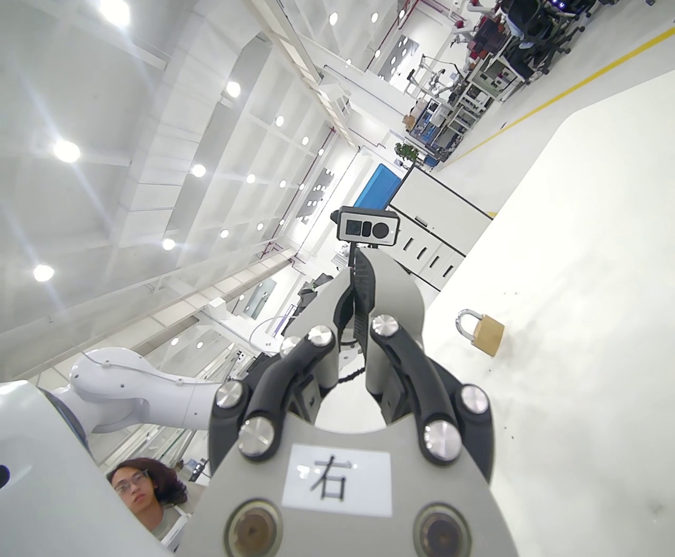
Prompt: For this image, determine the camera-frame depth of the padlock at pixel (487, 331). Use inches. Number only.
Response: 12.4

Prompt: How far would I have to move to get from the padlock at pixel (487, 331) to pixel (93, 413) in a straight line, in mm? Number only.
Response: 665

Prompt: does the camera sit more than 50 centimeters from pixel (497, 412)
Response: no

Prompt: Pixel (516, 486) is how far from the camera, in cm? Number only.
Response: 18.7

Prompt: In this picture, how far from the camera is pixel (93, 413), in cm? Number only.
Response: 41.1

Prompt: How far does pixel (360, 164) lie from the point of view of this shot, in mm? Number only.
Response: 6179

